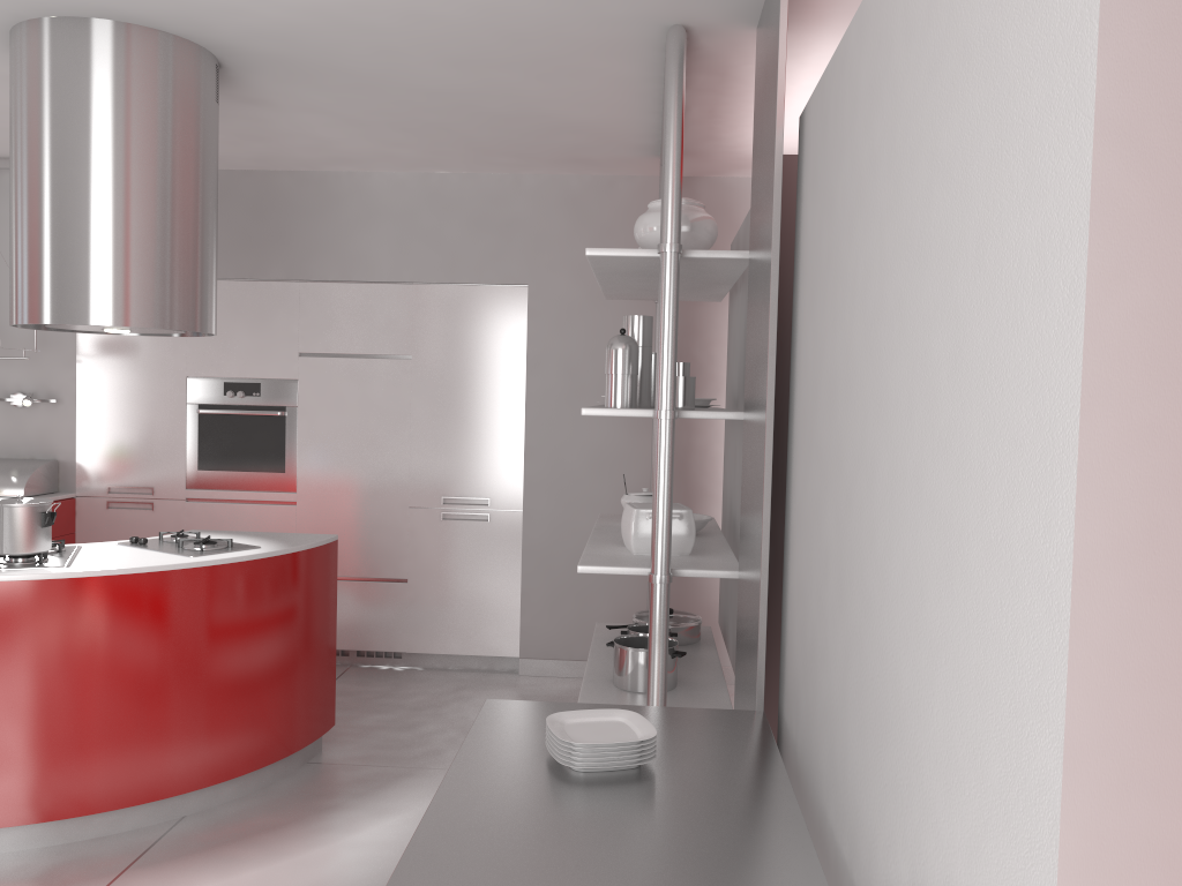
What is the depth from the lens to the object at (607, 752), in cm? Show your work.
Opposite edges: (547, 751), (655, 755)
Actual span across the line of sight ~ 23.8 cm
Apparent span = sqrt((655 - 547)**2 + (755 - 751)**2) = 108 px
Focal length ~ 1020 px
Depth = focal length * actual span / apparent span = 1020 * 23.8 / 108 = 224.8 cm
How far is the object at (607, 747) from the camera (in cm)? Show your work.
Opposite edges: (545, 742), (655, 748)
Actual span across the line of sight ~ 24.1 cm
Apparent span = sqrt((655 - 545)**2 + (748 - 742)**2) = 110 px
Depth = focal length * actual span / apparent span = 1020 * 24.1 / 110 = 223.5 cm
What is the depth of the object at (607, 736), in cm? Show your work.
Opposite edges: (545, 732), (656, 733)
Actual span across the line of sight ~ 24.3 cm
Apparent span = sqrt((656 - 545)**2 + (733 - 732)**2) = 111 px
Depth = focal length * actual span / apparent span = 1020 * 24.3 / 111 = 223.3 cm
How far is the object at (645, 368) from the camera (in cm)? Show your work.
Opposite edges: (638, 314), (638, 407)
Actual span across the line of sight ~ 33.5 cm
Apparent span = 407 - 314 = 93 px
Depth = focal length * actual span / apparent span = 1020 * 33.5 / 93 = 367.4 cm
